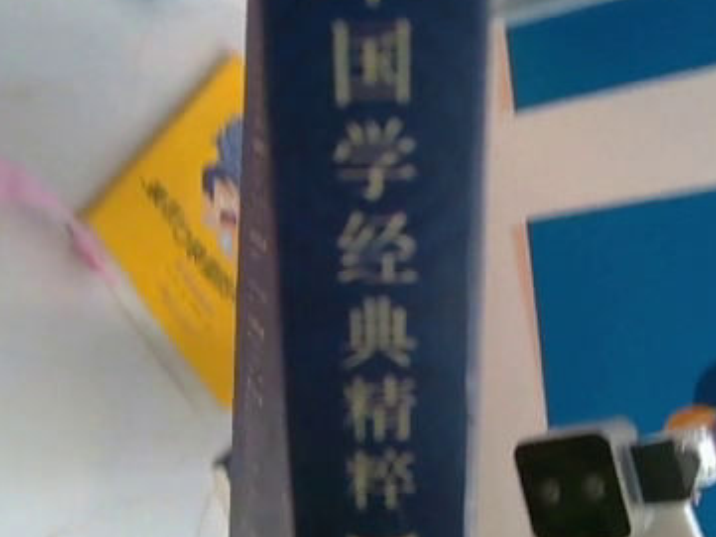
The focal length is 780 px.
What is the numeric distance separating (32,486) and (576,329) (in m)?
0.526

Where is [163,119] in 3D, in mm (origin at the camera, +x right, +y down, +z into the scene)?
(-118, -90, 482)

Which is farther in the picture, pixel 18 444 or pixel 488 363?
pixel 488 363

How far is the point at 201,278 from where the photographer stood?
1.544 ft

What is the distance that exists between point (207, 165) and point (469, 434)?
1.528 ft

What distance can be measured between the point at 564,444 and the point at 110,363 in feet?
0.796

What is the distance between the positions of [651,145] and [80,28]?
52.5 cm

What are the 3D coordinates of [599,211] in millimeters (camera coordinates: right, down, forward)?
(232, -55, 745)

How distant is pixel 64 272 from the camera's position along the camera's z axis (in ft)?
1.282

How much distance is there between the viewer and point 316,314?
0.048 metres

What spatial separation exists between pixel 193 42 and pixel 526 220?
38.5 centimetres

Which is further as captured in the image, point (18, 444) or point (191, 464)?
point (191, 464)

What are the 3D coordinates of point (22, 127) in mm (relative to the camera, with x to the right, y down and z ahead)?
(-162, -68, 383)

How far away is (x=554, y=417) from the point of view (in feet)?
2.408

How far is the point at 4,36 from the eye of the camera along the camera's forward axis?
382 mm

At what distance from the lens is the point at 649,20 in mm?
752

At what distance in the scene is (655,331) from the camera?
707mm

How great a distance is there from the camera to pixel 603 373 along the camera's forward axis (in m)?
0.721

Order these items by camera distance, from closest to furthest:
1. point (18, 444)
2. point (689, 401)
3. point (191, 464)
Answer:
point (18, 444), point (191, 464), point (689, 401)

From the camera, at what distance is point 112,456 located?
399 mm

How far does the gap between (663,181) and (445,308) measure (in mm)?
738

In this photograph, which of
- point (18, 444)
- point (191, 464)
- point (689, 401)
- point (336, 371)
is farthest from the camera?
point (689, 401)

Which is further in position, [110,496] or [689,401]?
[689,401]
